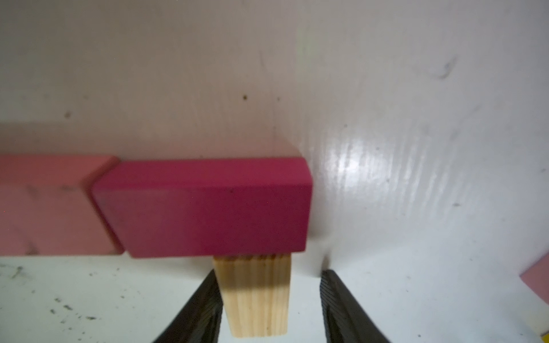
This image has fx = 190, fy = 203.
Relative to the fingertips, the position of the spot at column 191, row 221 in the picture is higher.
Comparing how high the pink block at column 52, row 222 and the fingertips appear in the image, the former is higher.
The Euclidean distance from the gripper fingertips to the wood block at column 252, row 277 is 0.026 m.
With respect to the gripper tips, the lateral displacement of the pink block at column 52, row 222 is 0.063 m to the left.
